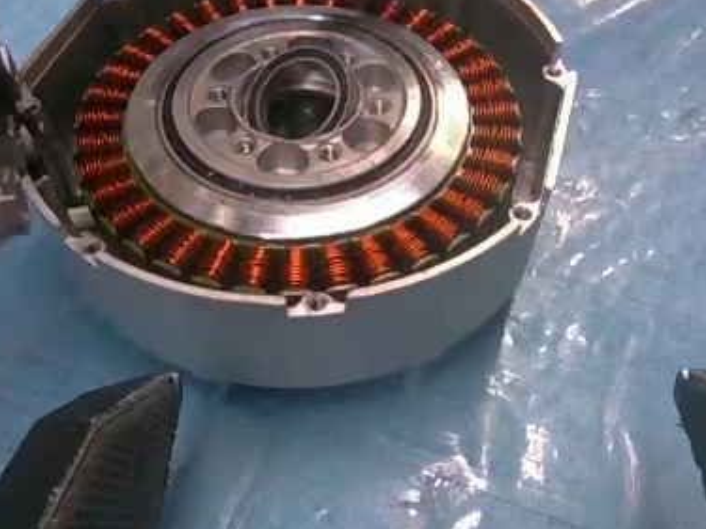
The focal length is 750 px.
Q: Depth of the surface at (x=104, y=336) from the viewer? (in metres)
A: 0.133 metres
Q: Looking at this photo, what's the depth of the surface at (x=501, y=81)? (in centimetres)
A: 13.7 centimetres
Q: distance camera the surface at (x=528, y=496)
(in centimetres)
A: 11.5 centimetres
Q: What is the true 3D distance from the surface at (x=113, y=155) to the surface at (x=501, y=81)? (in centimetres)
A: 6.9 centimetres
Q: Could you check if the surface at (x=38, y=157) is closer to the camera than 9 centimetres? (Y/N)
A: N
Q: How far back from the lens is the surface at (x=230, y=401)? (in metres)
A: 0.124 metres
